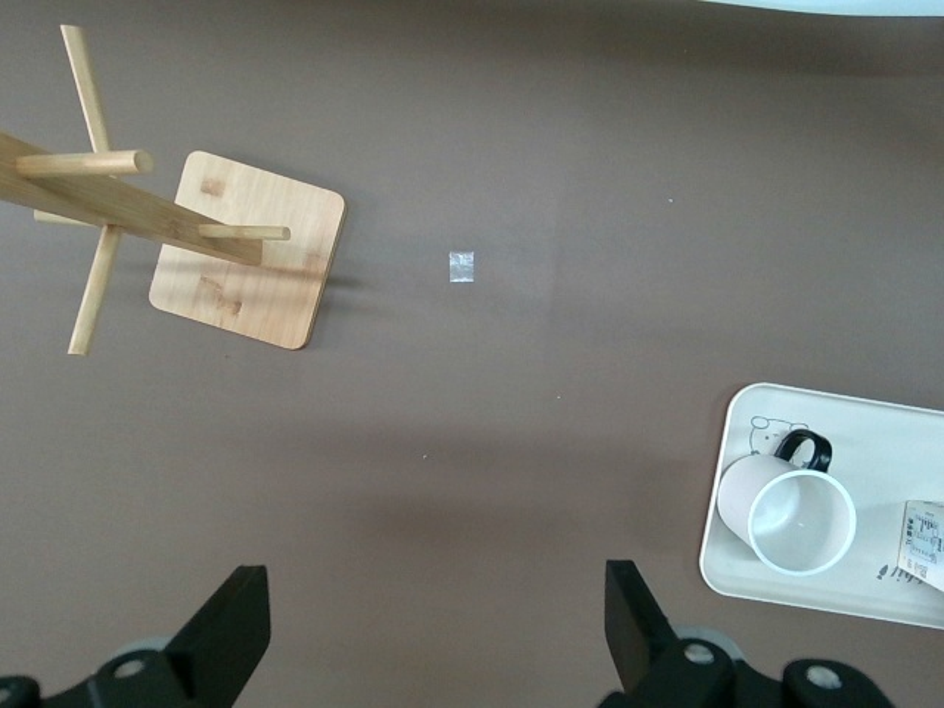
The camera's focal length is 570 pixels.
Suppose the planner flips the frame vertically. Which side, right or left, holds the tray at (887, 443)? Right
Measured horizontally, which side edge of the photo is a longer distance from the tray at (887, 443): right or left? Left
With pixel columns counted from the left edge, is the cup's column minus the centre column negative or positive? Positive
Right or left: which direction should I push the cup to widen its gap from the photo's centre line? Right
